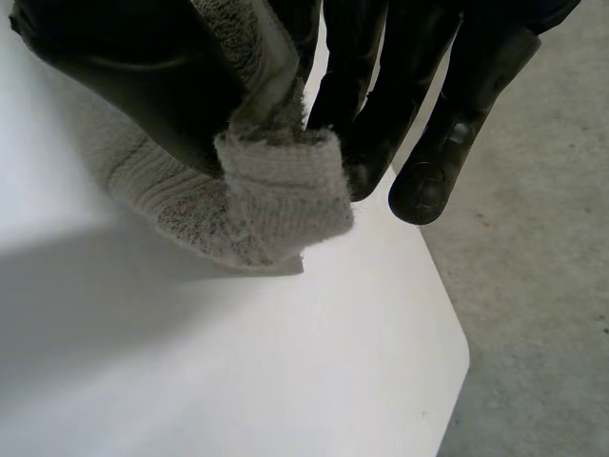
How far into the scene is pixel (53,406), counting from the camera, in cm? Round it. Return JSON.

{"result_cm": 21}

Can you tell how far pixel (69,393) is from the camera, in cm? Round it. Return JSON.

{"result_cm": 21}

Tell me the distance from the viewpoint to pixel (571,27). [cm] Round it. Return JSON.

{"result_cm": 52}

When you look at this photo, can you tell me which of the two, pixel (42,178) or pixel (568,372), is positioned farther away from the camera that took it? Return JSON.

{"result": "pixel (568,372)"}

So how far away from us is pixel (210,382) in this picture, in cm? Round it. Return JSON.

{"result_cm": 28}

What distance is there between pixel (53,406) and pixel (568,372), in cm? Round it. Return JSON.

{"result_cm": 73}

